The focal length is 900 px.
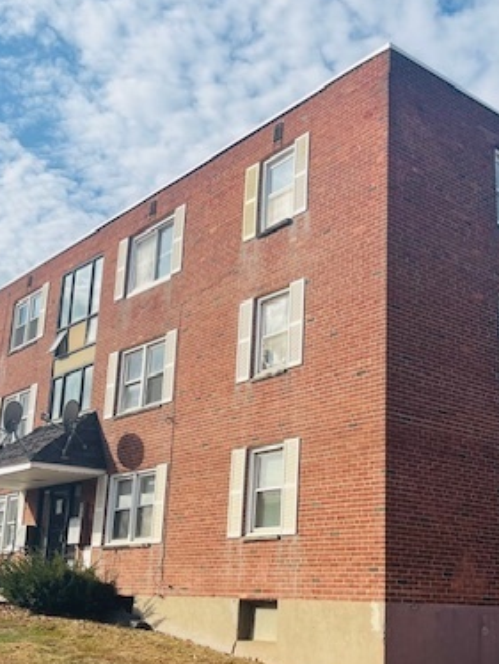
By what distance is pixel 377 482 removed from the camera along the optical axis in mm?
12551

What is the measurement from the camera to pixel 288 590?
13.5m

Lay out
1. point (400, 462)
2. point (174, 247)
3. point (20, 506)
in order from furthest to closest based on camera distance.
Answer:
point (20, 506) > point (174, 247) > point (400, 462)

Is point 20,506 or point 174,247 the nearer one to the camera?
point 174,247

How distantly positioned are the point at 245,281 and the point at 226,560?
5153 millimetres

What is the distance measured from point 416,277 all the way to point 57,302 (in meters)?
12.9

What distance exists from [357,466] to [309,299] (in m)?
3.38

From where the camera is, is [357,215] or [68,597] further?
[68,597]

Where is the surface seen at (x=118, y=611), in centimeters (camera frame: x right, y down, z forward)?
(-261, 556, 1774)

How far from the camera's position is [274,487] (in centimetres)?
1481

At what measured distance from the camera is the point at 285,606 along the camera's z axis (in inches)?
530

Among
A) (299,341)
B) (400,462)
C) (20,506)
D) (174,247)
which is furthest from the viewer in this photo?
(20,506)

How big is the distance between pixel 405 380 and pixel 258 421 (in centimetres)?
311

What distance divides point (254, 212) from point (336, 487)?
626 centimetres

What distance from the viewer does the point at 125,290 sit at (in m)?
21.0

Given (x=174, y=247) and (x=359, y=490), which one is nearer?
(x=359, y=490)

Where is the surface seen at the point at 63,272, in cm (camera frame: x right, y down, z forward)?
(-500, -159, 2445)

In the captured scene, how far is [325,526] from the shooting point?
1322cm

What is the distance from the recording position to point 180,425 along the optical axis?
17.6 meters

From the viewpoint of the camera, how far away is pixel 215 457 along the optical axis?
53.1 feet

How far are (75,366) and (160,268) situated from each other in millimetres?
4029

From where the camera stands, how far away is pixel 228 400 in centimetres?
1630

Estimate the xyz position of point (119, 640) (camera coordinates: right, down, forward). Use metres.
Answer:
(-2.16, 5.14, 14.86)
